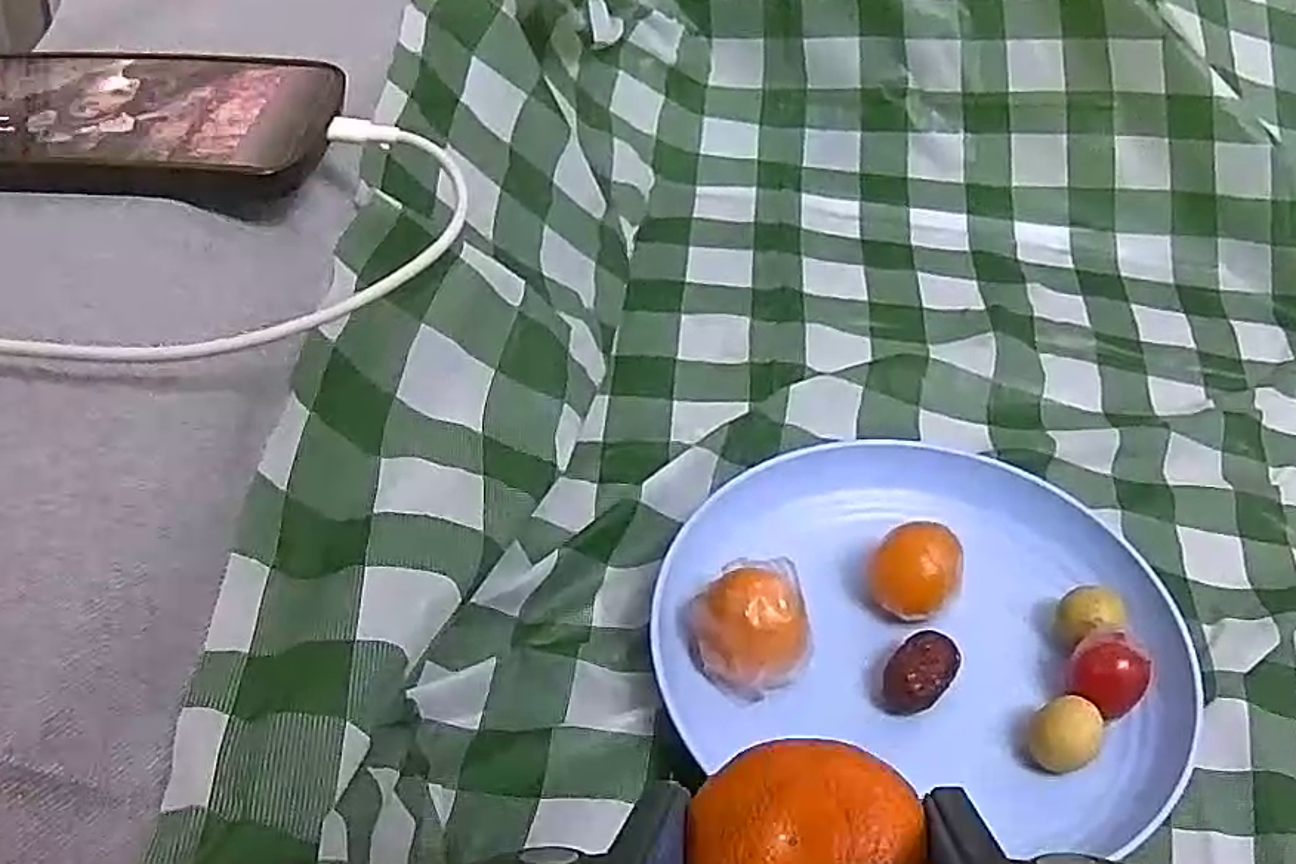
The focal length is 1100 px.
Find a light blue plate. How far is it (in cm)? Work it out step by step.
Location: (815, 508)
Opposite edges: (664, 564), (1200, 712)
Size in the image = √((1200 - 664)² + (712 - 564)²) = 556 px
True size ≈ 19.8 cm
Depth = focal length × true size / size in the image = 1100 × 19.8 / 556 = 39.2 cm
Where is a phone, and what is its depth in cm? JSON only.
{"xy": [224, 133], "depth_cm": 28.1}
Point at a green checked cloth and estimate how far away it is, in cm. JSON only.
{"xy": [1111, 27], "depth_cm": 55.9}
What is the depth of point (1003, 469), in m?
0.439
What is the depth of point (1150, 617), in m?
0.405
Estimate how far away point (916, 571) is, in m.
0.393
